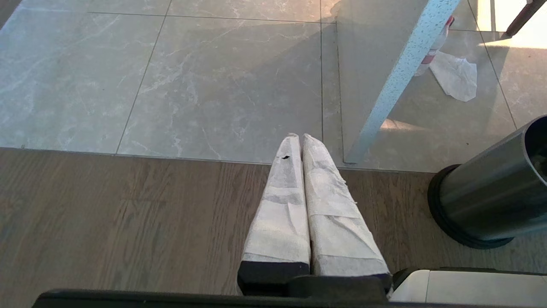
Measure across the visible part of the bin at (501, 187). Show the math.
Actual size ≈ 18.1 cm
Edges: (482, 152), (525, 232)
Apparent size = √((525 − 482)² + (232 − 152)²) = 91 px
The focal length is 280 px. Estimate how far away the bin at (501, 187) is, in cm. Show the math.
Depth = focal length × actual size / apparent size = 280 × 18.1 / 91 = 55.7 cm
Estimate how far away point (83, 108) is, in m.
0.885
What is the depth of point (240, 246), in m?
0.700
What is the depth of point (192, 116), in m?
0.876
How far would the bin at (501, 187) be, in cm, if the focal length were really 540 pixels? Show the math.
Depth = focal length × actual size / apparent size = 540 × 18.1 / 91 = 107.4 cm
